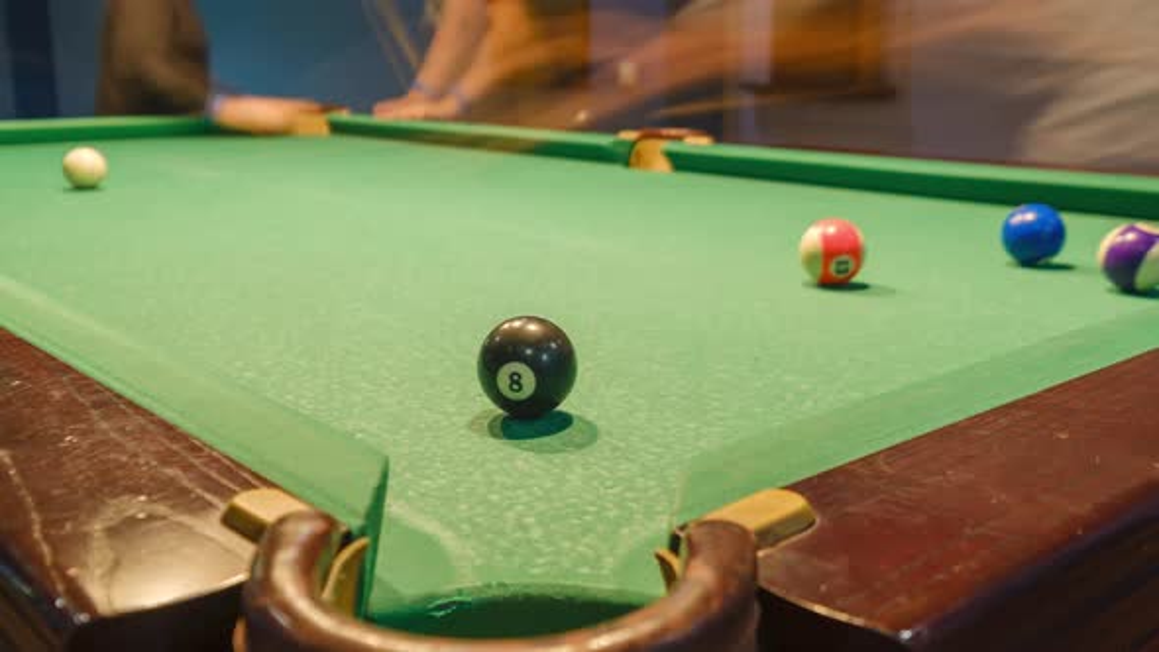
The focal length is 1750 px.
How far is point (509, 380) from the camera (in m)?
0.99
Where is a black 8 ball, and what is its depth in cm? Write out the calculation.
Location: (527, 366)
Opposite edges: (525, 417), (529, 317)
Span in pixels = √((529 - 525)² + (417 - 317)²) = 100 px
Physical span ≈ 5.7 cm
Distance = focal length · physical span / span in pixels = 1750 · 5.7 / 100 = 99.8 cm
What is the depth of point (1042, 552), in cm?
82.9
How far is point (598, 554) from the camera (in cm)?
87.0
